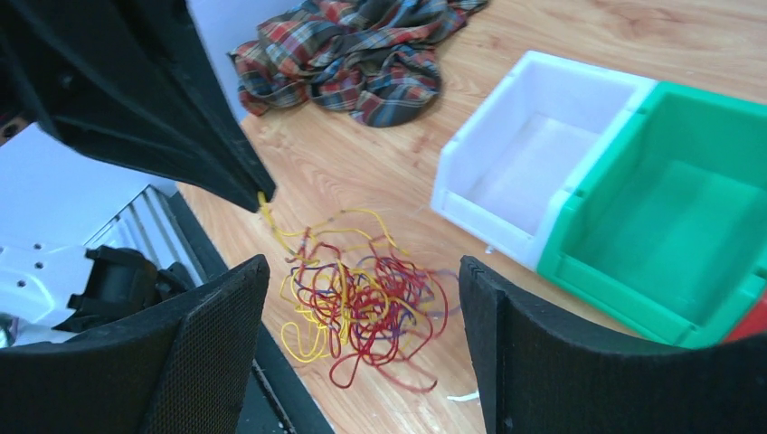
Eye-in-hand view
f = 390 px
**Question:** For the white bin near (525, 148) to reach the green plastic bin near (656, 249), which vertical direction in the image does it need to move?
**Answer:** Down

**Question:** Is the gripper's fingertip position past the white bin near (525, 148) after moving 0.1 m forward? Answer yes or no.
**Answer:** No

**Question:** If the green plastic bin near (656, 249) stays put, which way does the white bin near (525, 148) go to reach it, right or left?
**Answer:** Right

